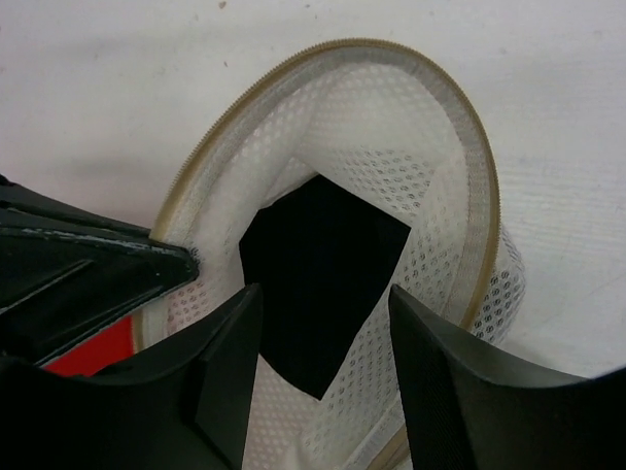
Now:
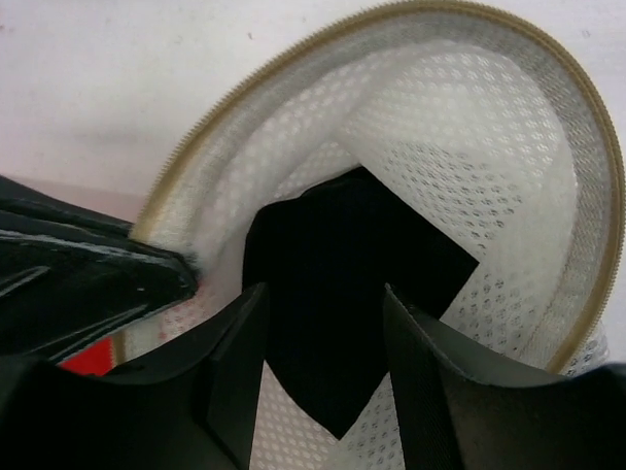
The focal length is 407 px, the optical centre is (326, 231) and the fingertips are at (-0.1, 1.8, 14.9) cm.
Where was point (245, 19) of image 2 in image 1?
[220, 51]
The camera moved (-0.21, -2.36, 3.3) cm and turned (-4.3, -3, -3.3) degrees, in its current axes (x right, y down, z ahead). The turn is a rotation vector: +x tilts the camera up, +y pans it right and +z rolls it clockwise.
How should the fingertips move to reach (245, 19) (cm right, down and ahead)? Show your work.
In image 1: (220, 51)
Lens distortion: small, but the point shifts too little to triangulate reliably
Estimated depth ≈ 26.0 cm
Right of the camera ≈ -5.2 cm
Down from the camera ≈ -13.7 cm
From the fingertips = (right, down, depth) - fingertips = (-5.2, -13.7, 26.0) - (-0.1, 1.8, 14.9) = (-5.1, -15.5, 11.1) cm
Between the fingers? no
